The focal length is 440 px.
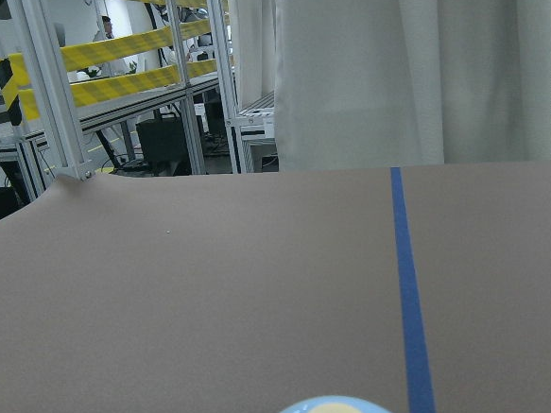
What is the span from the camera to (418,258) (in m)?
0.300

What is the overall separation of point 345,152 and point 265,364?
896 millimetres

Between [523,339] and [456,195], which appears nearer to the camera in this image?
[523,339]

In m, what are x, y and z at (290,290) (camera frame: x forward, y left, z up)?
(0.282, -0.010, -0.054)

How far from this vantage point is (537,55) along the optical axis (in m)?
0.835

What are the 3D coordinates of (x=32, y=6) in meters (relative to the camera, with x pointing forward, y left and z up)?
(0.469, 0.262, 0.216)

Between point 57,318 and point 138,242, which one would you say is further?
point 138,242

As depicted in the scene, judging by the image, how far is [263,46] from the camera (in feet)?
4.525

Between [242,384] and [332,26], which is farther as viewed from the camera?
[332,26]

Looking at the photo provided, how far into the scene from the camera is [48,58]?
49.5 cm

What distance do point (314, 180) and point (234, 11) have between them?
3.100 feet

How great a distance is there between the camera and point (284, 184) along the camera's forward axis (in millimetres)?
479

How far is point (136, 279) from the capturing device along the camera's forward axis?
321 mm

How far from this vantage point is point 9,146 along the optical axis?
1333 mm

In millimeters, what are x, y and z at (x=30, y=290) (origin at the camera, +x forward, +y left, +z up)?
(323, 179, -62)

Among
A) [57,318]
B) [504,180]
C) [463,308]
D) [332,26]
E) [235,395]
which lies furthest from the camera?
[332,26]

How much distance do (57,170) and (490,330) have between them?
0.515m

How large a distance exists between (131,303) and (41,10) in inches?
14.71

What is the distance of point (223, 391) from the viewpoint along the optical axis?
20.7cm

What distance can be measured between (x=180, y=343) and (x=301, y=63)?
882 mm

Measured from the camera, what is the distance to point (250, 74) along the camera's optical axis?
53.22 inches

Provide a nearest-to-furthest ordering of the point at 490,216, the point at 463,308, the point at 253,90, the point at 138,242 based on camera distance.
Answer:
the point at 463,308 < the point at 490,216 < the point at 138,242 < the point at 253,90

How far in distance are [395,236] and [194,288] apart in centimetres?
15.5
